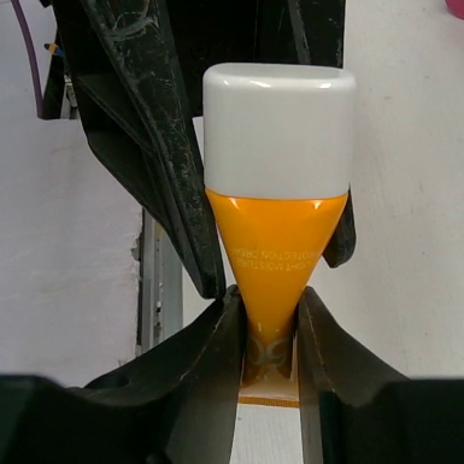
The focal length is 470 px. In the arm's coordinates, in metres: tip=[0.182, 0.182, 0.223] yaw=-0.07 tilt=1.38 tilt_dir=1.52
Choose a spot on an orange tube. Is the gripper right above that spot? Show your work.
Orange tube: at (272, 239)
Where the gripper would land: (270, 298)
Gap right in the picture ≈ 0.007 m
Gap up in the picture ≈ -0.002 m
Picture right, in the arm's axes = (cos(yaw), sin(yaw)) = (cos(-0.07), sin(-0.07)) = (0.998, -0.070)
Picture up, in the arm's axes = (-sin(yaw), cos(yaw)) = (0.070, 0.998)
Move = gap right * picture right + gap up * picture up = 0.007 * (0.998, -0.070) + (-0.002) * (0.070, 0.998) = (0.007, -0.002) m
Target = tip + move = (0.182, 0.182) + (0.007, -0.002) = (0.189, 0.180) m
Distance to move = sqrt(0.007^2 + (-0.002)^2) = 0.007 m
Lined up (within 0.02 m)? 0.007 < 0.02, so yes
